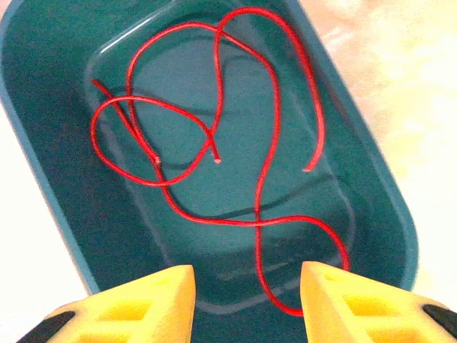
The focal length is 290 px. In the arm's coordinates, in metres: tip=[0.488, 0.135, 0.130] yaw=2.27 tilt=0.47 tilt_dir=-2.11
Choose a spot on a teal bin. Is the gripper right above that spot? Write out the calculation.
Teal bin: at (45, 133)
Where the gripper would land: (273, 217)
Offset right in the picture ≈ -0.129 m
Offset up in the picture ≈ 0.059 m
Picture right, in the arm's axes = (cos(yaw), sin(yaw)) = (cos(2.27), sin(2.27)) = (-0.644, 0.765)
Picture up, in the arm's axes = (-sin(yaw), cos(yaw)) = (-0.765, -0.644)
Move = offset right × picture right + offset up × picture up = -0.129 × (-0.644, 0.765) + 0.059 × (-0.765, -0.644) = (0.038, -0.137) m
Goal = tip + move = (0.488, 0.135) + (0.038, -0.137) = (0.526, -0.002) m
Length of the move = √(0.038² + (-0.137)²) = 0.142 m
Lined up (within 0.02 m)? 0.142 ≥ 0.02, so no
